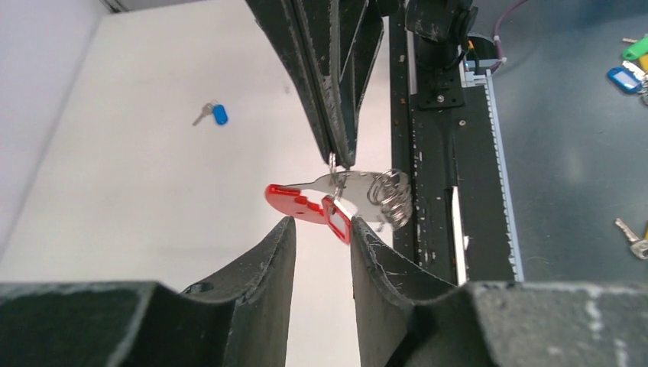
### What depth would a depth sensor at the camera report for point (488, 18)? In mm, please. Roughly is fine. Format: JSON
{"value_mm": 577}

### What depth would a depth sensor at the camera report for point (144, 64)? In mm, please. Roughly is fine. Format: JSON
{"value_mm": 719}

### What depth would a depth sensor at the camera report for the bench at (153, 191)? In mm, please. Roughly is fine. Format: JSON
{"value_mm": 587}

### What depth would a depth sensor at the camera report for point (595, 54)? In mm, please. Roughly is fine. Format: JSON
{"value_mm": 511}

